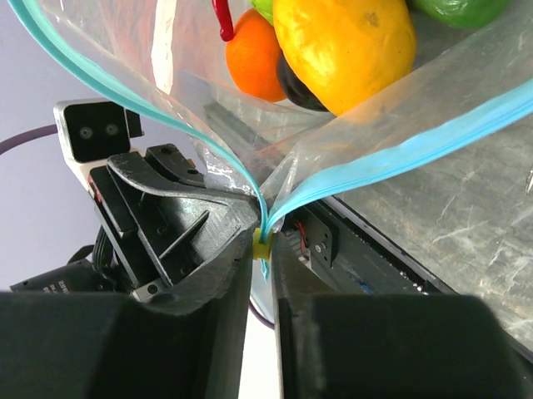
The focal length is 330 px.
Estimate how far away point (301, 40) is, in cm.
15.2
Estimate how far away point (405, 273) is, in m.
0.299
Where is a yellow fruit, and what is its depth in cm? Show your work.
Location: (348, 49)
Endpoints: (286, 57), (414, 57)
Apparent size = 414 − 286 = 128 px
Actual size ≈ 6.1 cm
Depth = focal length × actual size ÷ apparent size = 330 × 6.1 ÷ 128 = 15.7 cm
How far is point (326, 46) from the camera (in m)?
0.147
